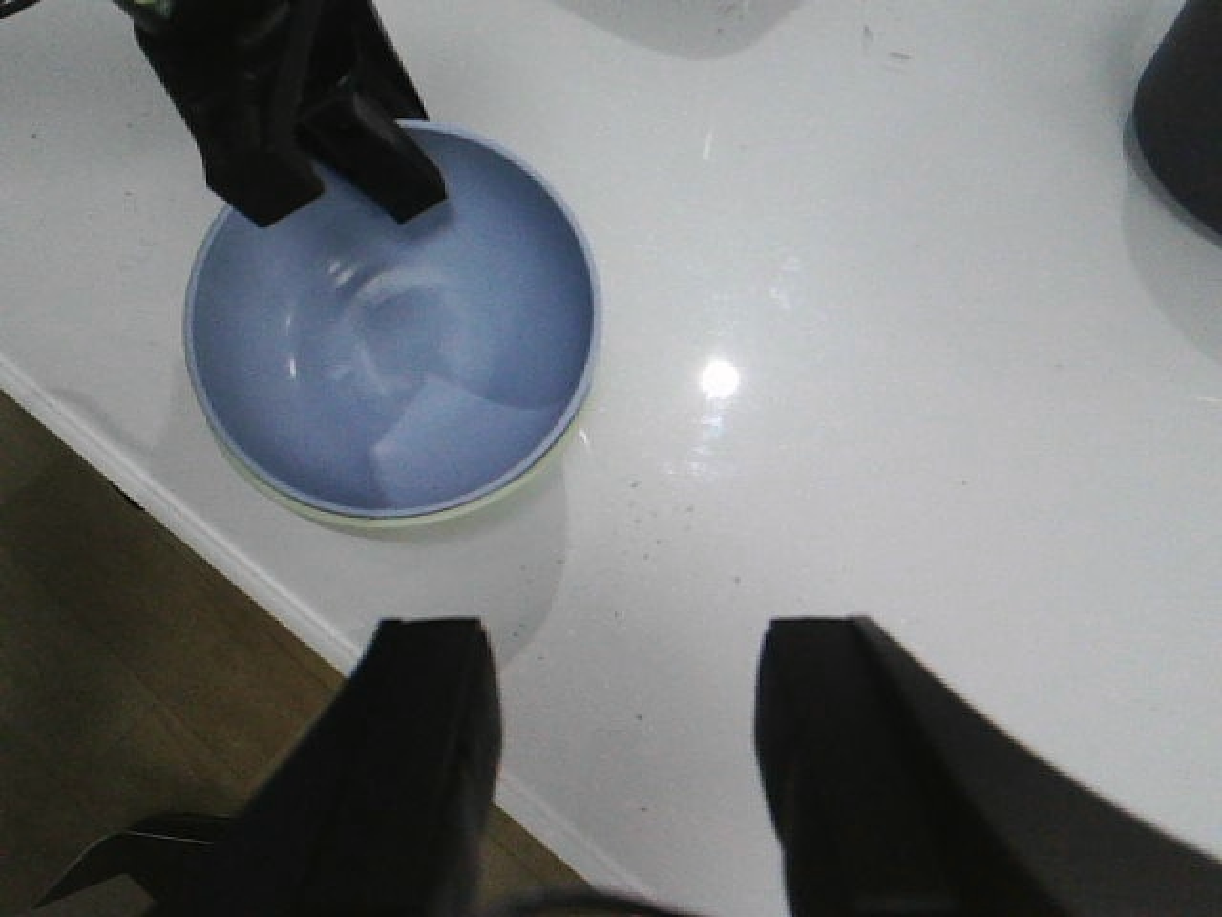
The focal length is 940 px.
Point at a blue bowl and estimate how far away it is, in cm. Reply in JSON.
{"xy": [388, 371], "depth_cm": 36.1}
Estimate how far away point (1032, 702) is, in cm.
33.2
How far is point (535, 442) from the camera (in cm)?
32.9
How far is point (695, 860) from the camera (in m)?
0.305
